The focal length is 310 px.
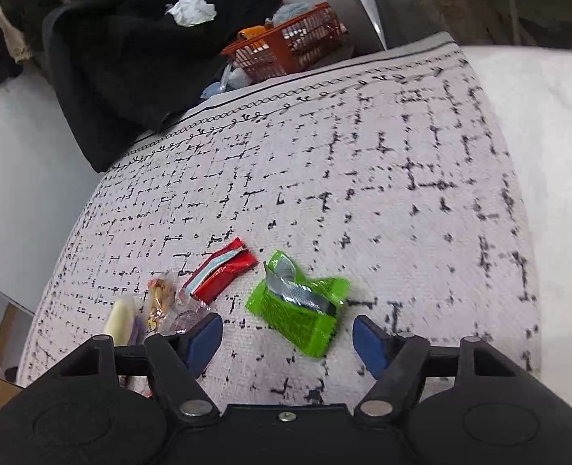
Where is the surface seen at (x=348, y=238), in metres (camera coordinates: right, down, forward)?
(0.039, 0.004, 0.192)

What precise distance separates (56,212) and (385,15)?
1.483m

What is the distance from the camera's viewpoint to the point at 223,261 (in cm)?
21.7

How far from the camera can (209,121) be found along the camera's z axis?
0.401 m

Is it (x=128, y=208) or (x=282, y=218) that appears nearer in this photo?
(x=282, y=218)

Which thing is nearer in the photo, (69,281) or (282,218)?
(282,218)

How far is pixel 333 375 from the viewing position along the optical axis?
146 mm

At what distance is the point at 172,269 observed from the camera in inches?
10.49

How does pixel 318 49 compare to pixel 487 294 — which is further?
pixel 318 49

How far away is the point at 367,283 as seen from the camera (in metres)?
0.169

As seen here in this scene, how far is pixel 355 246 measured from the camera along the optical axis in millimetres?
186

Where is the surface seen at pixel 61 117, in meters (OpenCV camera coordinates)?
(-1.099, -0.579, 1.131)

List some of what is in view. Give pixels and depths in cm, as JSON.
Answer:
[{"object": "soft green packet", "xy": [299, 304], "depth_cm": 15.3}]

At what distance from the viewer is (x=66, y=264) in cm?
41.4

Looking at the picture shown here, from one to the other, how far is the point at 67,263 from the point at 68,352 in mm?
183

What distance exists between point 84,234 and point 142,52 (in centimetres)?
32.7

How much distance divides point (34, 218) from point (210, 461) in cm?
150.7

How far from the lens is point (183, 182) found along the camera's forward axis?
1.116ft
